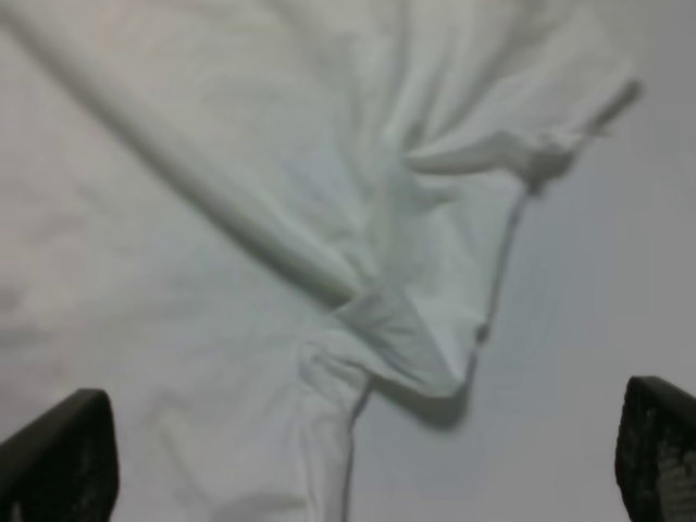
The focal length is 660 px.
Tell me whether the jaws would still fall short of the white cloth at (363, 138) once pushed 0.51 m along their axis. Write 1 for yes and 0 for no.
0
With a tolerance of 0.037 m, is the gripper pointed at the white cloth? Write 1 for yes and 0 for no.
1
